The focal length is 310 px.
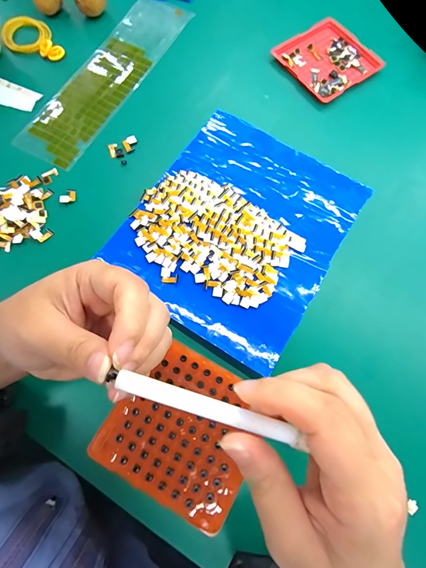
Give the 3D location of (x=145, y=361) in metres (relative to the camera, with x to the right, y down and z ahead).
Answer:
(-0.034, 0.039, 0.158)

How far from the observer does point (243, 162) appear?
1.126 feet

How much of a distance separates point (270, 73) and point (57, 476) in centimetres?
46.9

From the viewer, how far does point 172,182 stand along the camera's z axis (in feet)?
1.069

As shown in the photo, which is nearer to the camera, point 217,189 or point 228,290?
point 228,290

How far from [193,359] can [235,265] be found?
0.121 meters

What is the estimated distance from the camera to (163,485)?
0.182m

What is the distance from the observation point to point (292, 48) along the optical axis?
388 millimetres

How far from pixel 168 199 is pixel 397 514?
29.1 cm

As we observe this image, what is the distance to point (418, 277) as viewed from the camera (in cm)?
30.3

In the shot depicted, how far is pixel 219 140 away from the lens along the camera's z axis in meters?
0.350

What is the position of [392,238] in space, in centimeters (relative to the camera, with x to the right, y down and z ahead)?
(18.0, -4.6, 31.5)

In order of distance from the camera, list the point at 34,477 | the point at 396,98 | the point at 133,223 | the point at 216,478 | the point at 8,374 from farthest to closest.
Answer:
the point at 396,98, the point at 133,223, the point at 34,477, the point at 8,374, the point at 216,478

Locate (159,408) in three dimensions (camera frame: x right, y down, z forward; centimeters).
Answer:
(-3.3, 7.7, 19.5)

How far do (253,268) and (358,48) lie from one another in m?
0.325

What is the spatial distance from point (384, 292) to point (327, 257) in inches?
2.45

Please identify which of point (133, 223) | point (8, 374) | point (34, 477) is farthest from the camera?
point (133, 223)

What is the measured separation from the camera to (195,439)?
0.192 meters

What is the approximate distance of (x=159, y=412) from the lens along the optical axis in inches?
7.64

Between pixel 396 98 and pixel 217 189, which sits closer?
pixel 217 189

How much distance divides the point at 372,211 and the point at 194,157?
195 mm

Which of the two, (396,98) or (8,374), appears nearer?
(8,374)

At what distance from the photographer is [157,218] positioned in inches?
12.39
